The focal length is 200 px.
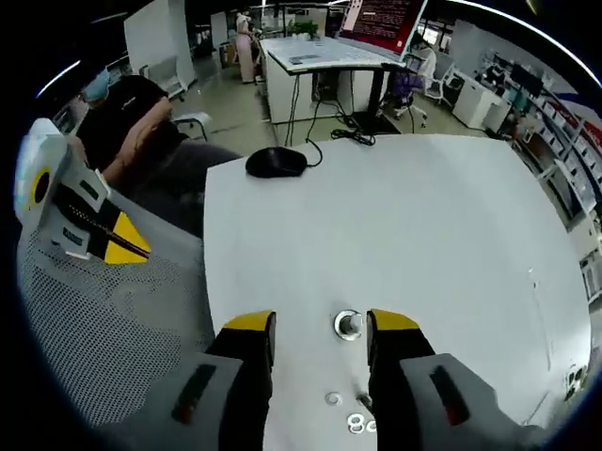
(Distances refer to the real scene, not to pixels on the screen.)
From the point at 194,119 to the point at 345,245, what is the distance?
983mm

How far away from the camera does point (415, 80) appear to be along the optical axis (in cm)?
150.3

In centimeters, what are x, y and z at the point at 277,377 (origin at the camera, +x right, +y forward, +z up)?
(-4.1, 18.2, -17.9)

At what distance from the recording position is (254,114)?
6.840ft

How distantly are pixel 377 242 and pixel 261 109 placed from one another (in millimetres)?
2502

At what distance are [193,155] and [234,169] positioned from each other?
1.566ft

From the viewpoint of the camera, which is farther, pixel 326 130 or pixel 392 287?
pixel 326 130

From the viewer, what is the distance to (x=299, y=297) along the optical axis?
0.24 meters

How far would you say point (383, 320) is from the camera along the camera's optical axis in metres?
0.08

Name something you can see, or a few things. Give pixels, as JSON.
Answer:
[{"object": "stud", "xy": [350, 325]}]

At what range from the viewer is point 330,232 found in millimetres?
286

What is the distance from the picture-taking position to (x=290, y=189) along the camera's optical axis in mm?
329

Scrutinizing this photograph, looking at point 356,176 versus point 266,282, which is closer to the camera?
point 266,282

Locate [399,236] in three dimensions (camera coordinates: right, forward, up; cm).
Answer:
(13.1, 28.2, -1.6)

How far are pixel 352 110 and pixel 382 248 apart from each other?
7.168 feet

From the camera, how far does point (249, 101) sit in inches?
91.36

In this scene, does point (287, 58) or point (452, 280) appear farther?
point (287, 58)

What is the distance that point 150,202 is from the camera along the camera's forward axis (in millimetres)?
599
